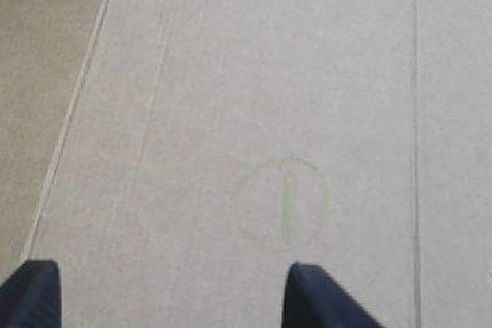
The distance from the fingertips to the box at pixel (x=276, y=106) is 277 millimetres.
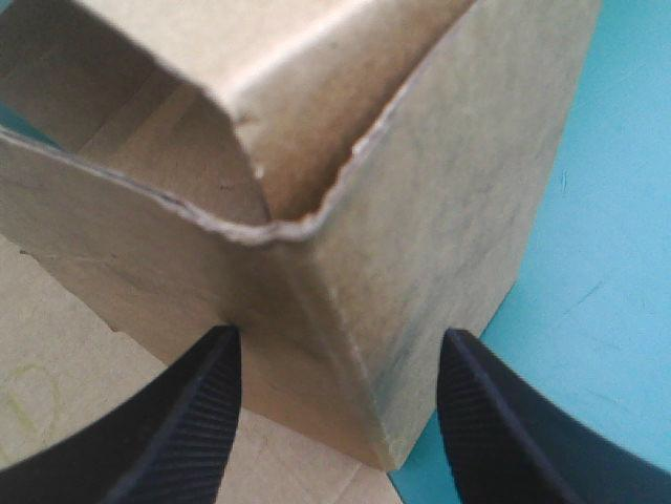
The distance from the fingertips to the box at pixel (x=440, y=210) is 43 millimetres.
